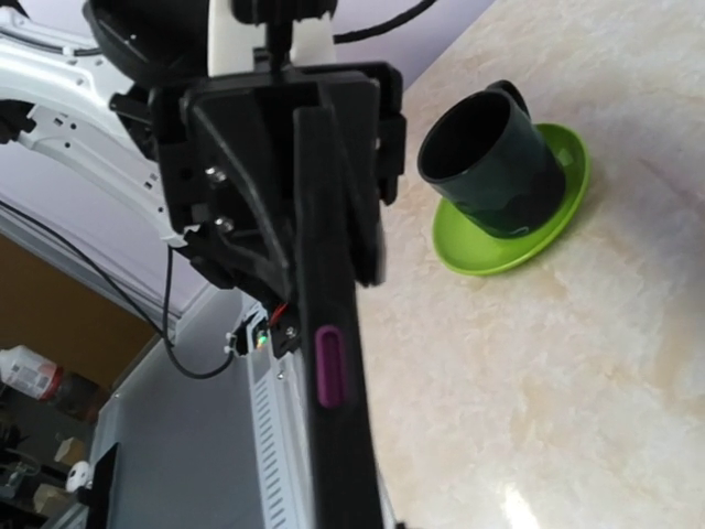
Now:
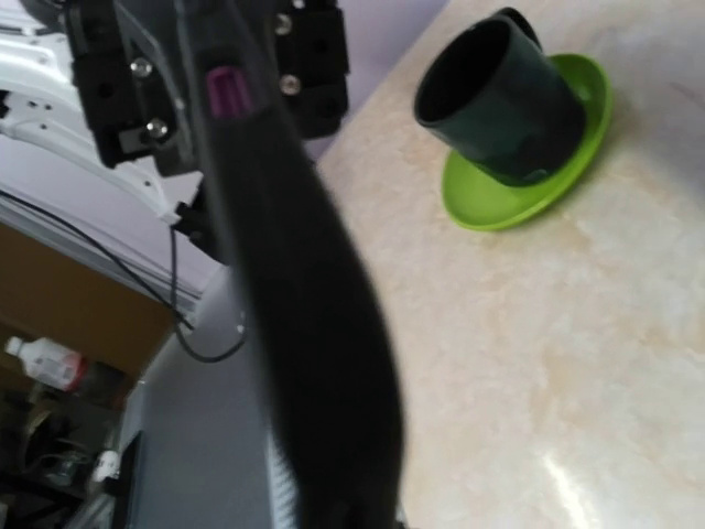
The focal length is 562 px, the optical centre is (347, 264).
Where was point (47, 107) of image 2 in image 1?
[73, 126]
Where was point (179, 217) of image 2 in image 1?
[184, 243]
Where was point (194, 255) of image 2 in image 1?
[178, 275]
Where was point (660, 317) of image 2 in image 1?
[623, 357]
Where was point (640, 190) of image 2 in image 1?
[610, 249]
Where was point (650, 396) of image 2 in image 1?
[614, 421]
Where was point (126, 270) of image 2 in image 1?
[116, 288]
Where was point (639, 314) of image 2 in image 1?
[606, 354]
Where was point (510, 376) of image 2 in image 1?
[493, 402]
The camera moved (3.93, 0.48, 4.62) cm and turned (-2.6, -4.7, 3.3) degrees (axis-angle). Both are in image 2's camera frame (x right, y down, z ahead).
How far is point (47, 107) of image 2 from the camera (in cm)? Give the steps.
In image 1: (73, 126)
Lens distortion: too large to triangulate
Depth ≈ 43.6 cm
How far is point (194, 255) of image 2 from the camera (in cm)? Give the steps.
In image 1: (178, 275)
Lens distortion: small
Without the rotation = (178, 275) rotated by (2.6, 4.7, -3.3) degrees = (227, 258)
Disparity in x = 227 − 194 = 33 px
Pixels from centre = 227 − 347 = -120 px
Depth = (focal length × move right − pixels from centre × move ahead) / disparity = (562 × 3.93 − (-120) × 4.62) / 33 = (2208.66 − (-554.4)) / 33 = 2763.06 / 33 = 83.7 cm
